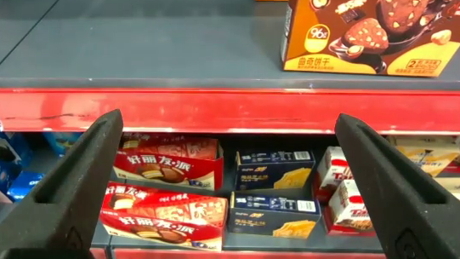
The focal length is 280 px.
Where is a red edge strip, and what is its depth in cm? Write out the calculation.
Pixel: (195, 111)
Endpoints: (237, 132), (238, 89)
Apparent size = √((238 − 237)² + (132 − 89)²) = 43 px
Real size ≈ 4.1 cm
Depth = focal length × real size ÷ apparent size = 280 × 4.1 ÷ 43 = 26.7 cm
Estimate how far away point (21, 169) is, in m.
0.64
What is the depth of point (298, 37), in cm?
23.0
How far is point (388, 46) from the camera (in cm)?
23.0
